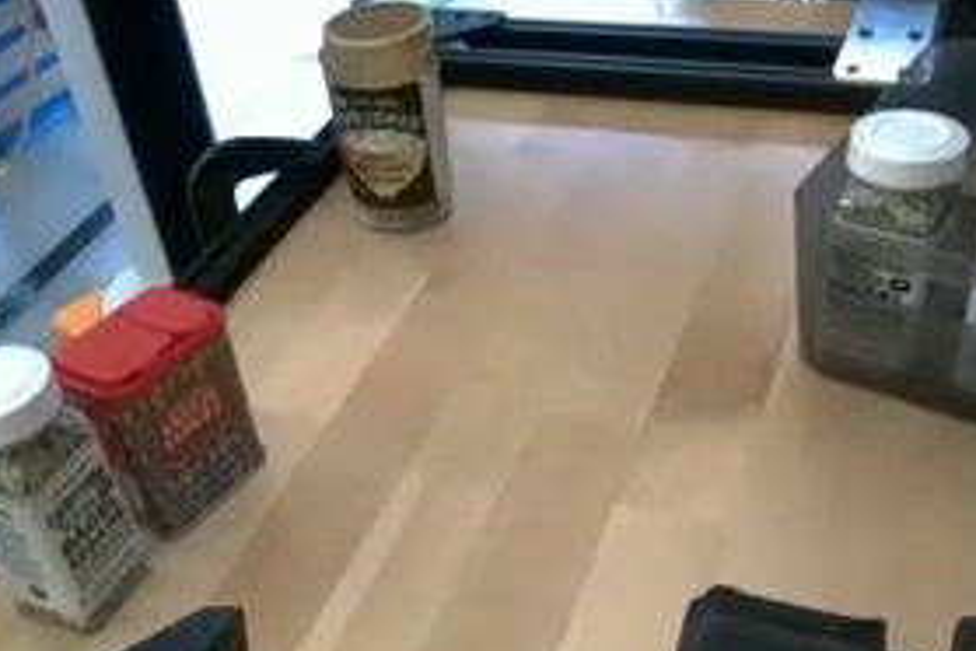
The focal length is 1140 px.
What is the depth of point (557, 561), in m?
0.45
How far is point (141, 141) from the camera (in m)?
1.48
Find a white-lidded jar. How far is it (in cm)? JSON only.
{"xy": [26, 470], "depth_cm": 39.5}
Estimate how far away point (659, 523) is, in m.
0.46
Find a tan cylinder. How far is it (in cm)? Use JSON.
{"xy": [383, 85], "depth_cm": 58.6}
